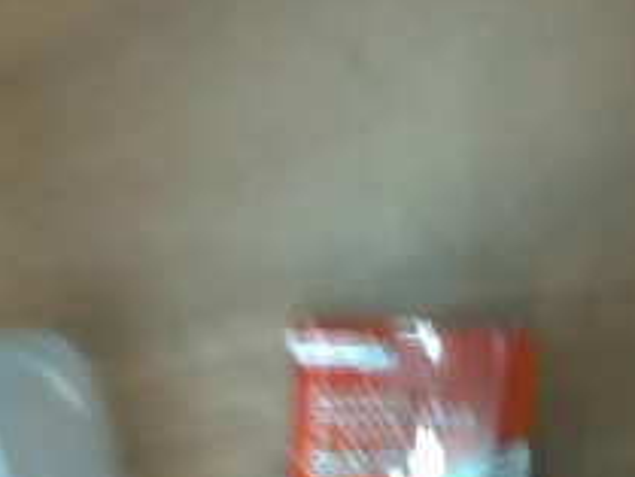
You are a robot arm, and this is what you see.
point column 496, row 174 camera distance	31.4 cm
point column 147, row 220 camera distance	33.1 cm
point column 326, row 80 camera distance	32.2 cm
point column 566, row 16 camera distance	31.1 cm
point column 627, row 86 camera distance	30.9 cm
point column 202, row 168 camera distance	32.8 cm
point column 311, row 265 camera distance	32.3 cm
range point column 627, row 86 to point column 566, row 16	2.9 cm
